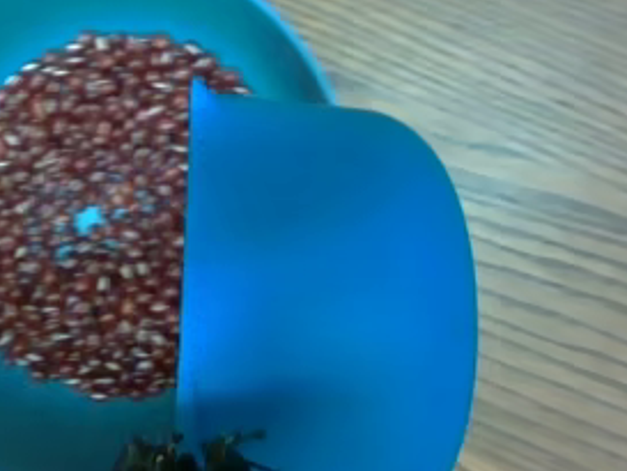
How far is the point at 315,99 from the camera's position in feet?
0.731

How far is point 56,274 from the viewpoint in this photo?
0.265 meters

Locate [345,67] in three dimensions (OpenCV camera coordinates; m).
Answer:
(0.012, -0.070, 0.315)

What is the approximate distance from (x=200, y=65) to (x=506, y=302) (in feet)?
0.509

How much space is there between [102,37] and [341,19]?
105 millimetres

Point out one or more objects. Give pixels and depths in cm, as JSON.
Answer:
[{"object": "scoop", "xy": [327, 329], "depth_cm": 10.7}]

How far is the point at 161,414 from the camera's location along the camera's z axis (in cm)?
25.4

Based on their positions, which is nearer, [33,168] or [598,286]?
[33,168]

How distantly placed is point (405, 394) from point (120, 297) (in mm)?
175

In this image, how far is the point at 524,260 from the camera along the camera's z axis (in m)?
0.315

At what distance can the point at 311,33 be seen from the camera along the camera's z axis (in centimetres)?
31.5

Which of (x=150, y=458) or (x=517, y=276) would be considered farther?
(x=517, y=276)

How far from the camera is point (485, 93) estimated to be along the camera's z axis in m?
0.315

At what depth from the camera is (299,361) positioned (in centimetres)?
10.6

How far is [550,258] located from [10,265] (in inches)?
8.32

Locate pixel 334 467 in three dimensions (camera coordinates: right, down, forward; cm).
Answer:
(0.2, 3.2, 10.6)

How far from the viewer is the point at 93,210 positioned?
0.270 m

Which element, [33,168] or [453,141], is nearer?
[33,168]
